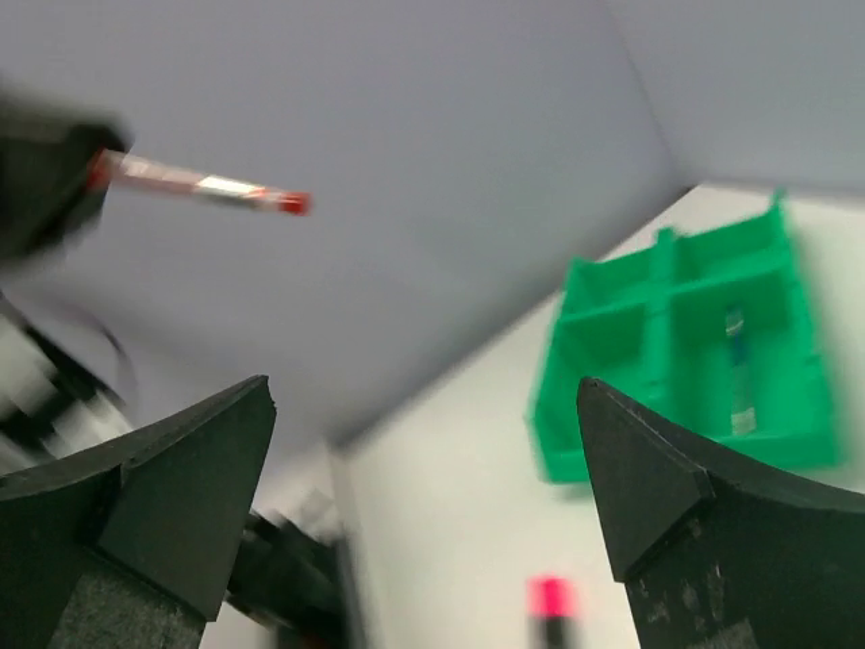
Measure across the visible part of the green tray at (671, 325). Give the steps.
True span ≈ 24.3 cm
Edges: (533, 397), (815, 327)
Span in the image = √((815 - 533)² + (397 - 327)²) = 291 px
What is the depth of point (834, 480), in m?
0.387
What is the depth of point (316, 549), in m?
0.610
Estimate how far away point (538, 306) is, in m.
0.797
